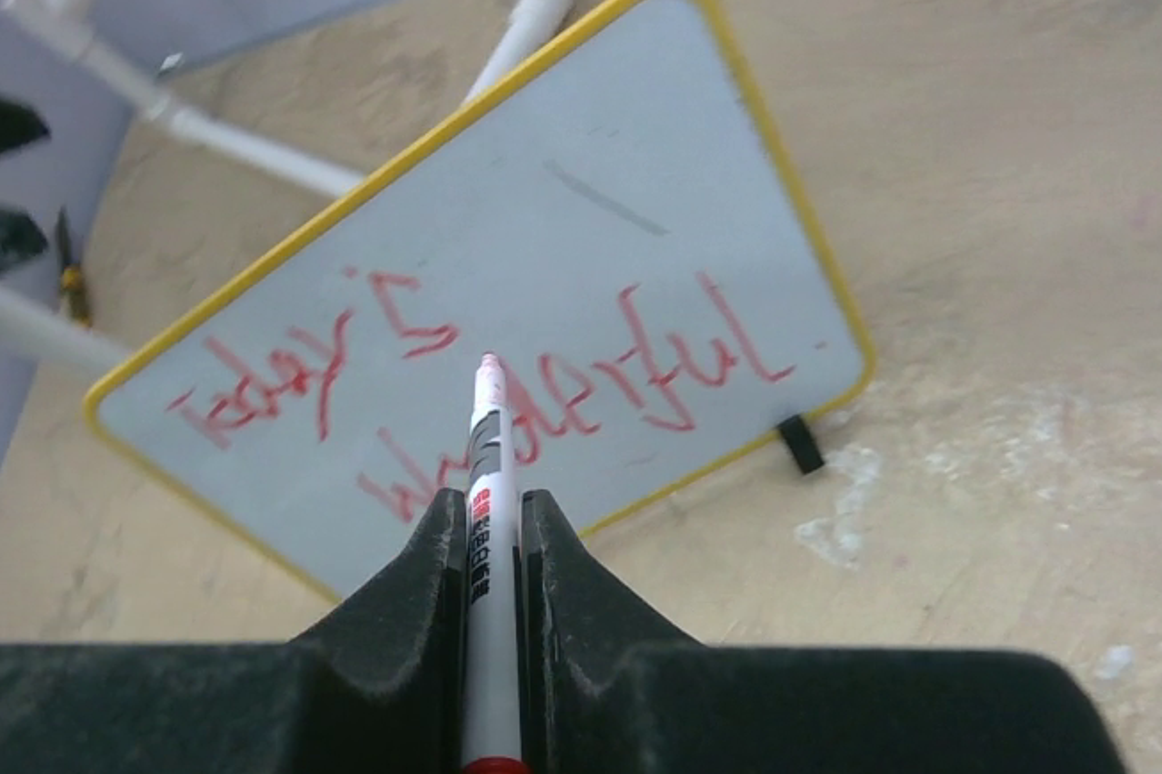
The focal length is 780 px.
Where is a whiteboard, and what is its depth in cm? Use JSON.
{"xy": [582, 235], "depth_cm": 29.4}
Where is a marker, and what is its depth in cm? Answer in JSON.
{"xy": [493, 769], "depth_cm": 9.1}
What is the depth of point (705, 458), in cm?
37.4
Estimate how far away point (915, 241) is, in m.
0.389
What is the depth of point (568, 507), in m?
0.388
